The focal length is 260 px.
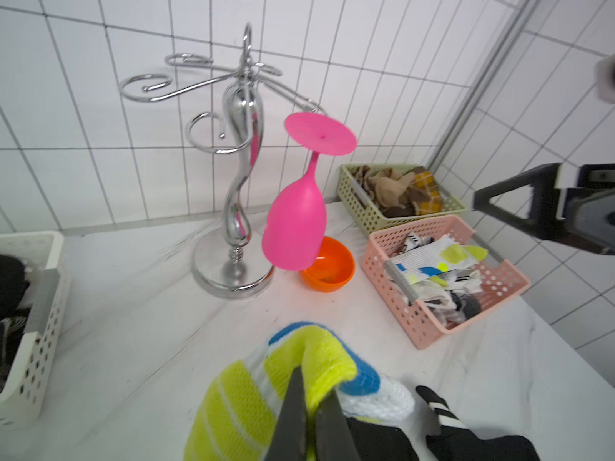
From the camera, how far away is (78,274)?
0.39m

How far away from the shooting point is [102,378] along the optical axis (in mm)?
313

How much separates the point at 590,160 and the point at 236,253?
2.409ft

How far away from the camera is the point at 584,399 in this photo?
47.3cm

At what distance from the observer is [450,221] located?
64.4 cm

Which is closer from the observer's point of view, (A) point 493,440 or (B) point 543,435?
(A) point 493,440

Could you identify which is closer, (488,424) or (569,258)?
(488,424)

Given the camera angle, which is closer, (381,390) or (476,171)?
(381,390)

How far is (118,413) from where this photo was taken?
296 mm

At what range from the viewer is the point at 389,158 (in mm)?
755

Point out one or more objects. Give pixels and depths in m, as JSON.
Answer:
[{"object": "green basket", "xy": [357, 200], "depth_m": 0.633}]

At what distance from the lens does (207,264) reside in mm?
439

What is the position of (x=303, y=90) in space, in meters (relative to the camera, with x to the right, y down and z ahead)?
(-0.007, -0.258, 0.509)

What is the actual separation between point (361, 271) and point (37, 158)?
0.58 m

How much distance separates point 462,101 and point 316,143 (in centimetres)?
69.1

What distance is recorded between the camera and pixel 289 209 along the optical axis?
0.985 ft

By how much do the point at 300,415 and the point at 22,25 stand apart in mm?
492

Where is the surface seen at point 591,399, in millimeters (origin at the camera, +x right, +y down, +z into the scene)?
(515, 289, 475)
